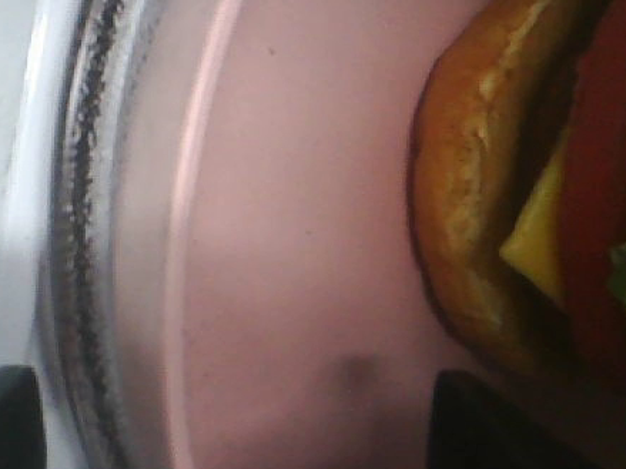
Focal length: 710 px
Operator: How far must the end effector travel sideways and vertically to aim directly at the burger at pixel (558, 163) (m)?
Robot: right 0.062 meters; up 0.036 meters
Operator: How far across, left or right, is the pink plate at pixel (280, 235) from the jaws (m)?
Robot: right 0.010 meters
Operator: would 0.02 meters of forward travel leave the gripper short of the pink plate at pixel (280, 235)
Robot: yep
